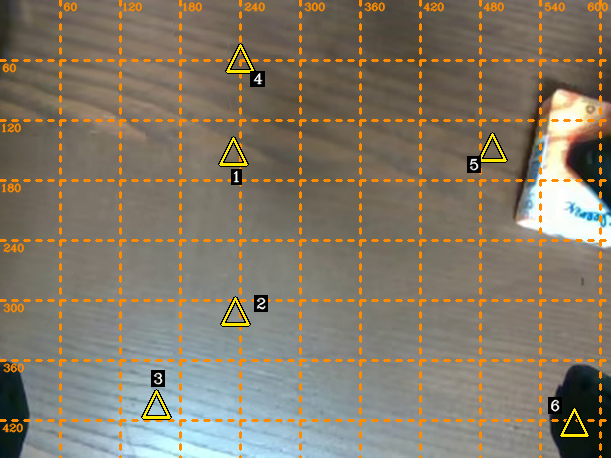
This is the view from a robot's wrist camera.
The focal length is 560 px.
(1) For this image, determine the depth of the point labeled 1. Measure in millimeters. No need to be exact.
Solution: Roughly 321 millimeters.
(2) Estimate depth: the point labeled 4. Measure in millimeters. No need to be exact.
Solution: Roughly 326 millimeters.
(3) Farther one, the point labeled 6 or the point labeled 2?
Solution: The point labeled 2.
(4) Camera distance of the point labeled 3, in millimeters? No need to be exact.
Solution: Roughly 307 millimeters.
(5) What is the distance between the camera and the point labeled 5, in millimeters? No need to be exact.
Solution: Roughly 326 millimeters.
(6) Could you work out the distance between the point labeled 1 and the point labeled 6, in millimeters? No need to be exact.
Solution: Roughly 255 millimeters.
